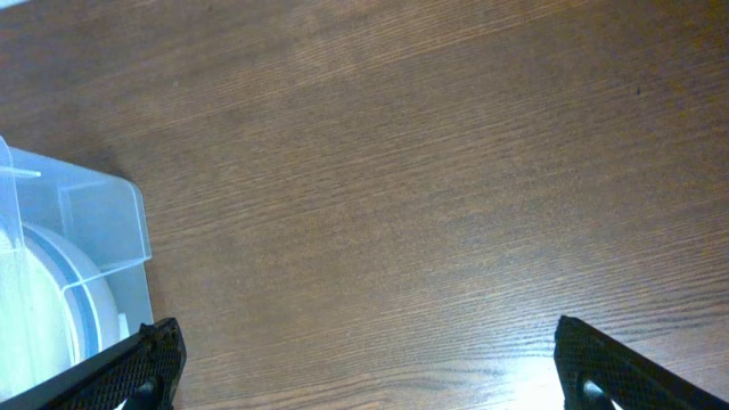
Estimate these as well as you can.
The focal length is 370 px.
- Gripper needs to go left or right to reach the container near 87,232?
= left
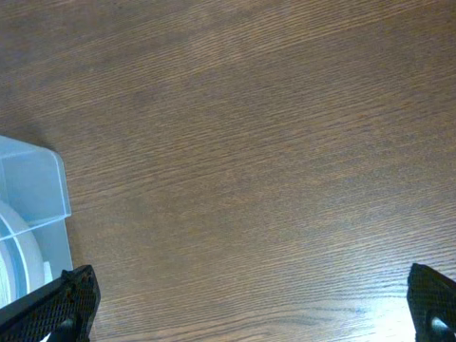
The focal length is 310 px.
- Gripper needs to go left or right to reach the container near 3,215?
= left
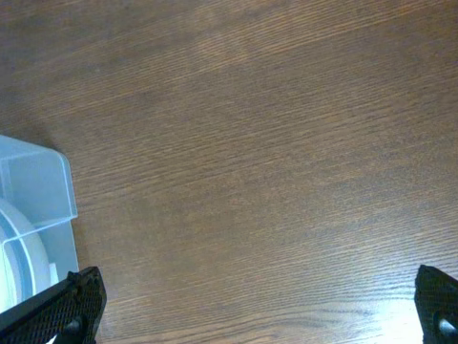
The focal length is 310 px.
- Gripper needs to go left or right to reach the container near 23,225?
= left
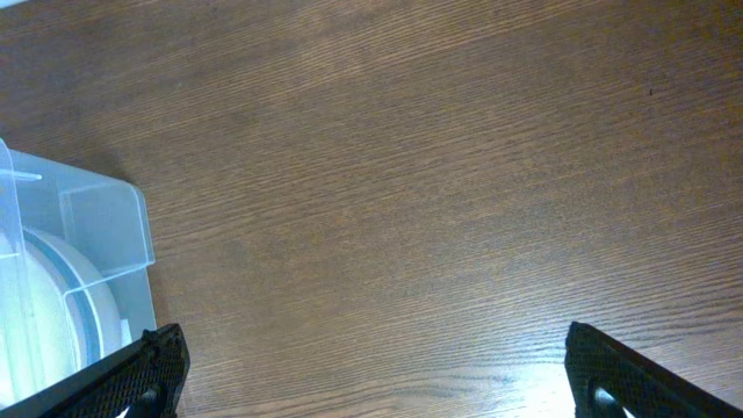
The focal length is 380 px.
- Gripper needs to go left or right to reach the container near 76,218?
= left
